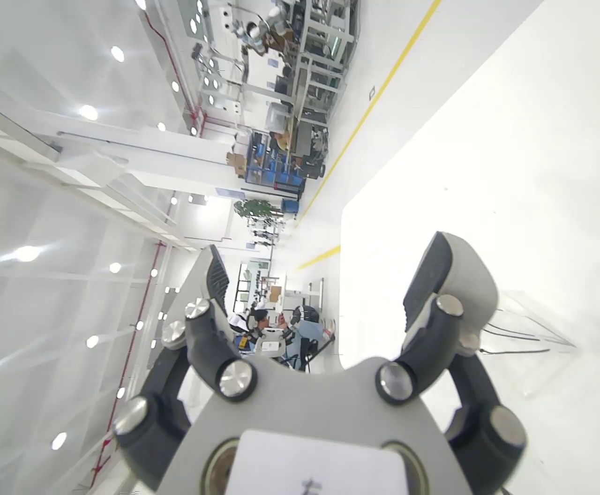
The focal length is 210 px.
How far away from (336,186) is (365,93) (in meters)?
1.23

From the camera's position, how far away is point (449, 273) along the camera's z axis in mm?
82

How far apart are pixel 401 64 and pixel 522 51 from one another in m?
2.14

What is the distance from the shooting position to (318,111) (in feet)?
13.15

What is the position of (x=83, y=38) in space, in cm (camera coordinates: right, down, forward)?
(-430.5, -354.5, 378.1)

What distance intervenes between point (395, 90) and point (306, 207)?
10.735 feet

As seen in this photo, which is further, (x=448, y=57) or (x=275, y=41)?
(x=275, y=41)

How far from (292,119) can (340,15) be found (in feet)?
5.46

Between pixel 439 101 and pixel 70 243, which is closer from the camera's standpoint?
pixel 439 101

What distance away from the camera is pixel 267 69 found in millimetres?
4520

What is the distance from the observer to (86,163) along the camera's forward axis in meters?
3.98

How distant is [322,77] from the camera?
144.12 inches

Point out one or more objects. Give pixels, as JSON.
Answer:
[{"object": "tie", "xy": [513, 337]}]

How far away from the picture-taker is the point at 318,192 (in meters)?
4.19

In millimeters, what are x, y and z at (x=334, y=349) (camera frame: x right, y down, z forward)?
(196, 1369, 2408)

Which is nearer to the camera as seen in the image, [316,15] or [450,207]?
[450,207]

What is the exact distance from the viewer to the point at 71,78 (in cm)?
375.6

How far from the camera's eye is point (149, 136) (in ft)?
16.11
